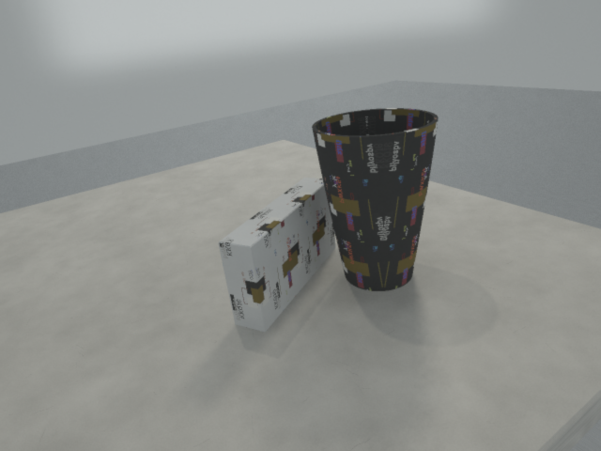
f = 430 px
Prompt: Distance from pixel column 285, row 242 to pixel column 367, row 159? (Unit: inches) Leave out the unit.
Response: 3.9

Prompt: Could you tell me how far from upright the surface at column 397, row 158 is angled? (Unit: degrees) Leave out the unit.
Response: 6

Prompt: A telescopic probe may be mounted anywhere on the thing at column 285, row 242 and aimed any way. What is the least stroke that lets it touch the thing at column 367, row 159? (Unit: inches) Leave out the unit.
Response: 0.6

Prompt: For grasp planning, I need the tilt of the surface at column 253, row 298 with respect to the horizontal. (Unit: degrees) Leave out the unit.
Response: 90

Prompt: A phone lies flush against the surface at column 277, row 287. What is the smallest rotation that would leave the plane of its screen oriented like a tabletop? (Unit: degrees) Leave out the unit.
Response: 90

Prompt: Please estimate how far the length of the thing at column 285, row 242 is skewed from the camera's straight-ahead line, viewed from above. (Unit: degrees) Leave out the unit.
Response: 30

